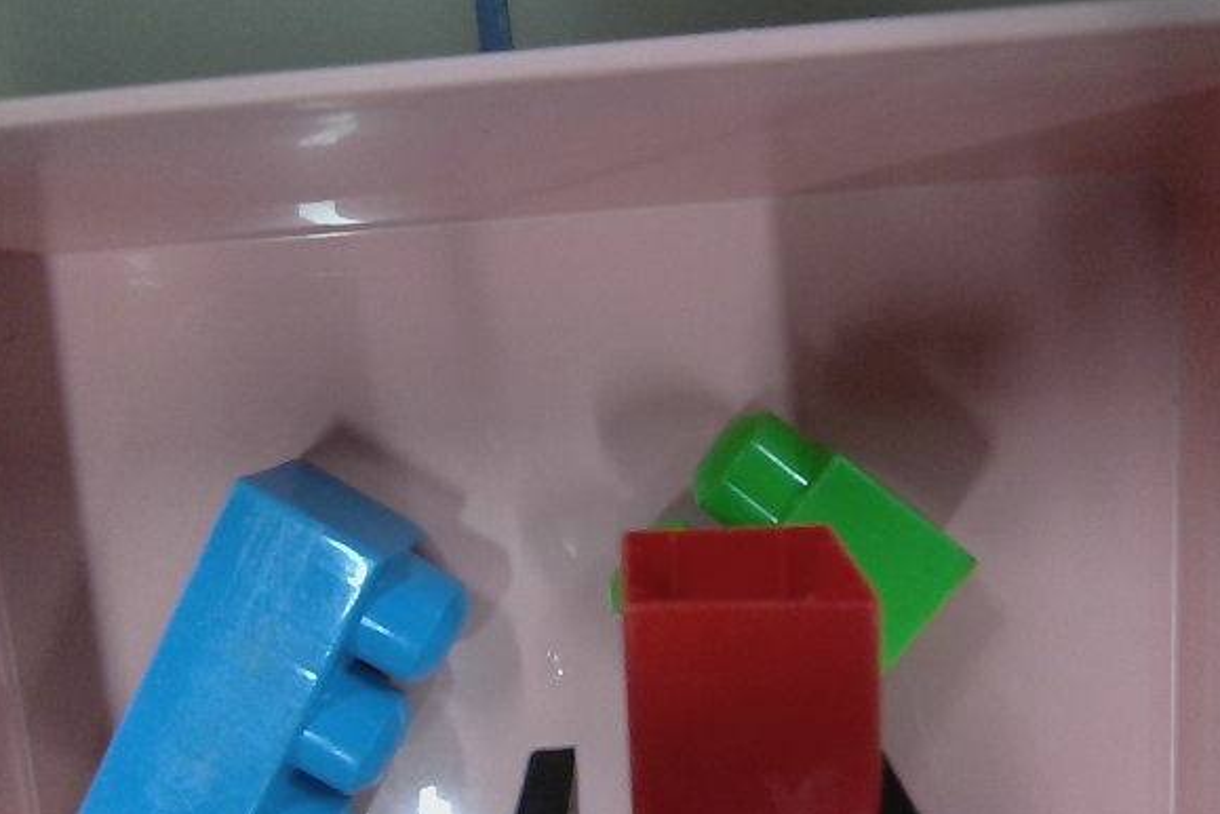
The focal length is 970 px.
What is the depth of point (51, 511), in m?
0.25
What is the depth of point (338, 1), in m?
0.23
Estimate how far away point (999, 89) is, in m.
0.15
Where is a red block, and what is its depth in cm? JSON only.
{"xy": [749, 621], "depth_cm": 12.0}
